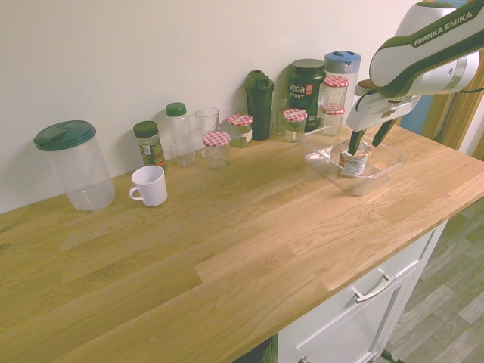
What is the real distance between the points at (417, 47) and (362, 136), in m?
0.292
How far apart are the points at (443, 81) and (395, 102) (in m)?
0.153
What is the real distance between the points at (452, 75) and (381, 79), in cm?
11.4
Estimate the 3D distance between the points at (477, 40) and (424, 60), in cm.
7.0
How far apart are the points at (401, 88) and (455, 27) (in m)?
0.113
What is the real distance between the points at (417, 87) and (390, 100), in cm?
15.5
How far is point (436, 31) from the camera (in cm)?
42.0
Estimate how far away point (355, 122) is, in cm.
66.5
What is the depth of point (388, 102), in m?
0.660
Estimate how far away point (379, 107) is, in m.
0.664
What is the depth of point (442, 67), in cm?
48.9
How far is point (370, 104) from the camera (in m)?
0.635
